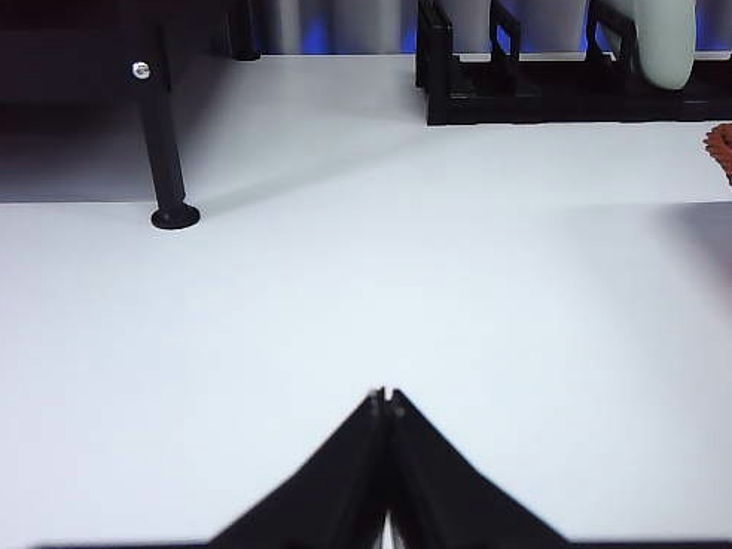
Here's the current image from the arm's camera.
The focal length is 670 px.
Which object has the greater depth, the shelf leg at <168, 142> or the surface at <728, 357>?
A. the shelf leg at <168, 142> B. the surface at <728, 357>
A.
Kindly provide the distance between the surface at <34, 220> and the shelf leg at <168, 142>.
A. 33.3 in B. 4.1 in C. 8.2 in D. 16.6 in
B.
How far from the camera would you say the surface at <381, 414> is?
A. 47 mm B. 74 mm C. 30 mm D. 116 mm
D.
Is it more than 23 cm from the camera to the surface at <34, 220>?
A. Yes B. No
A.
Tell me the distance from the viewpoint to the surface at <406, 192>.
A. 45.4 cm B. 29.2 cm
A.
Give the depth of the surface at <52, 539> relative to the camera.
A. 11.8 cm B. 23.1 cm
B.
